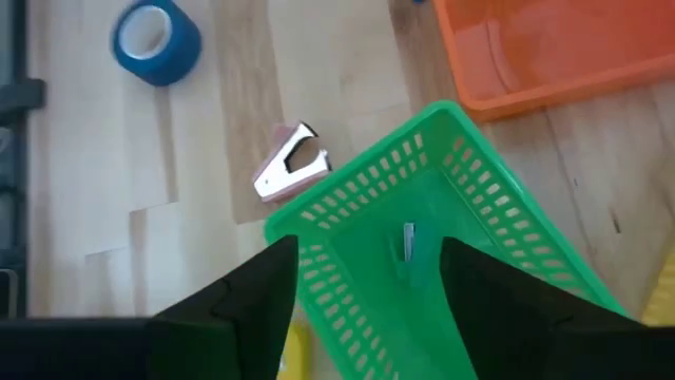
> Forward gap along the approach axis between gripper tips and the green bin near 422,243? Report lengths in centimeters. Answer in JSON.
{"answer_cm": 8.7}
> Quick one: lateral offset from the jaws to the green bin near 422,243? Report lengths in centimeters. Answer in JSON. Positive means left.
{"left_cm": -4.0}
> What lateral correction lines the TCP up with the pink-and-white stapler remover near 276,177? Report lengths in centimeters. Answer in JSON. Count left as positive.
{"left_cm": 5.1}
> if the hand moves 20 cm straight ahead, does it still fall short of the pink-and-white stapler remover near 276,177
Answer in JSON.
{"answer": false}
